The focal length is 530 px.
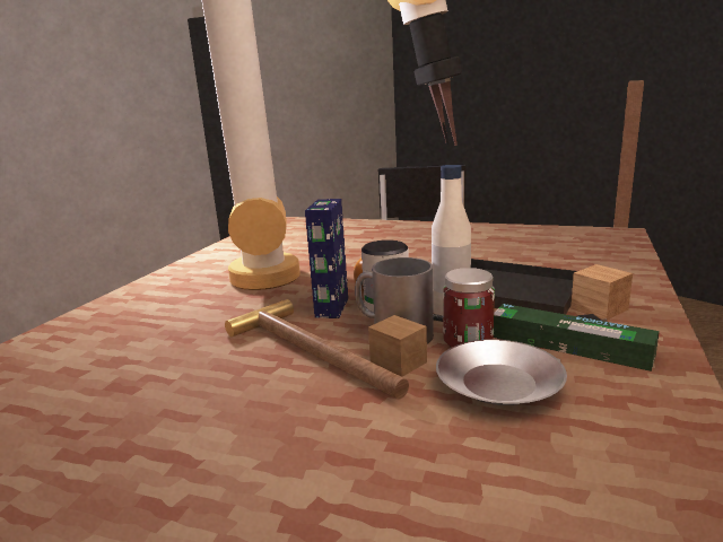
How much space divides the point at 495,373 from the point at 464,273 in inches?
5.53

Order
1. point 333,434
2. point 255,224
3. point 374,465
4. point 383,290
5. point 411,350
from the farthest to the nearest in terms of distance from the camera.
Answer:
point 255,224, point 383,290, point 411,350, point 333,434, point 374,465

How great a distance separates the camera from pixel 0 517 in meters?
0.475

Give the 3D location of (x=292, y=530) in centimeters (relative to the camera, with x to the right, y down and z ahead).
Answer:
(-5.8, 21.7, 44.2)

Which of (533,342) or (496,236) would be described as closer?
(533,342)

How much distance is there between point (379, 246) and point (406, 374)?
23.4 cm

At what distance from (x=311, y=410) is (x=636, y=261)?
0.744 metres

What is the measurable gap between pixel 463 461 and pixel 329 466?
13.1 centimetres

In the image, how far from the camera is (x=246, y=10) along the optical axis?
0.876m

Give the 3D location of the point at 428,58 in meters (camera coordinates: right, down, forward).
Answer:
(0.121, -0.383, 0.948)

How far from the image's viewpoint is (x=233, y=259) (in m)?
1.187

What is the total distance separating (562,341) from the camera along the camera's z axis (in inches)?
27.41

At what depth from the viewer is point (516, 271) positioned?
3.241 feet

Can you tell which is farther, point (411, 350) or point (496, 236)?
point (496, 236)

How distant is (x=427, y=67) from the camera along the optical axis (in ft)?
3.023

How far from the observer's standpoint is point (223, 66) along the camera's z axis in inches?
34.91

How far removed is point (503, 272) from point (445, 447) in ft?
1.735

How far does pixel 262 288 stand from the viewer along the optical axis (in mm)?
985

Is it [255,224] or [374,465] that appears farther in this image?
[255,224]

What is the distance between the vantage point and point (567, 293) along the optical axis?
88.5cm

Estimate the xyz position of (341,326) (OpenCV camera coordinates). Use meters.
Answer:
(-0.031, 0.086, 0.816)

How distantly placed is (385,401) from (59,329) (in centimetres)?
58.7

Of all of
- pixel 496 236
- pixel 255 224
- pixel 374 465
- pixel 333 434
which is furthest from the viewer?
pixel 496 236
